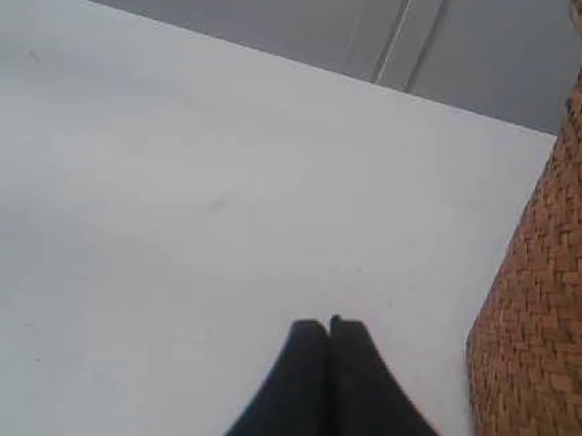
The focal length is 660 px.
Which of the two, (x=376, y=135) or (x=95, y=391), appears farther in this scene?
(x=376, y=135)

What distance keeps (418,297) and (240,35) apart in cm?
69.2

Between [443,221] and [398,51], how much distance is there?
0.572m

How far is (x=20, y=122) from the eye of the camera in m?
0.467

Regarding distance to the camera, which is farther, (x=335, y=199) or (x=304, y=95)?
(x=304, y=95)

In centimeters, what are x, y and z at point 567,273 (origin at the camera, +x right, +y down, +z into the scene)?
(11.5, 2.3, 27.0)

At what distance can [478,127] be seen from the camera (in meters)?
0.732

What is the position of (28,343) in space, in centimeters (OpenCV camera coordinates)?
(-12.2, 5.8, 31.8)

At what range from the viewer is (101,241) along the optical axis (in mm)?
391

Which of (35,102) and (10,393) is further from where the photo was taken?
(35,102)

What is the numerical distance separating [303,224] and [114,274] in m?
0.149

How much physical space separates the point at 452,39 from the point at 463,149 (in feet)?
1.382

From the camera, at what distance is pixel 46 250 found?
1.217 feet

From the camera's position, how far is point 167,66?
0.622 metres

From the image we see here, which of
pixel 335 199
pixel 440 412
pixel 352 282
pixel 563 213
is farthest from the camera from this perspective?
pixel 335 199

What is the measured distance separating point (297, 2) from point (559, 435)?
0.835 m

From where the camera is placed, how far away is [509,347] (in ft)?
1.044

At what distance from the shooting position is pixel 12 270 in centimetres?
35.1

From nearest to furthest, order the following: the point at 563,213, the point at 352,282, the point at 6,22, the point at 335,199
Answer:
the point at 563,213 → the point at 352,282 → the point at 335,199 → the point at 6,22

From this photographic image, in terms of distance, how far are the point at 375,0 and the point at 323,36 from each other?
0.318 feet

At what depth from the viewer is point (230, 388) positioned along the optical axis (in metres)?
0.333

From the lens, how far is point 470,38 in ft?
3.363

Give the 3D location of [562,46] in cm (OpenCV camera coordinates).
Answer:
(43.4, -27.4, 103.1)
